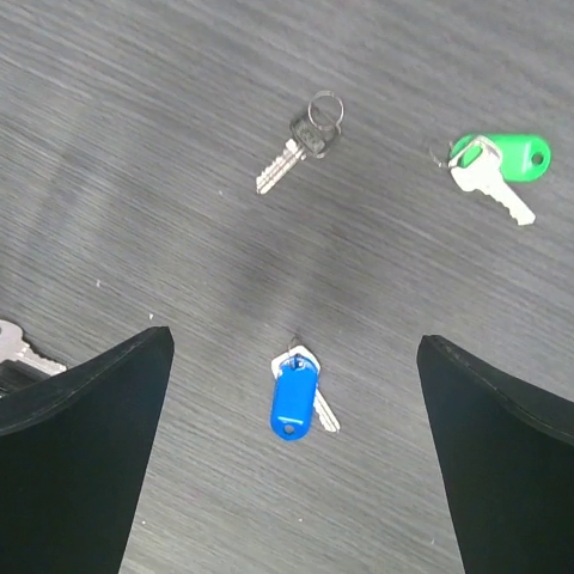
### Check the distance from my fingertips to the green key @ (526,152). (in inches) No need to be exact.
6 inches

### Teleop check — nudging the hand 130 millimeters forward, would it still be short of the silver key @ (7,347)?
no

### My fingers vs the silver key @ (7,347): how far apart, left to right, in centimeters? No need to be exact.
left by 16 centimeters

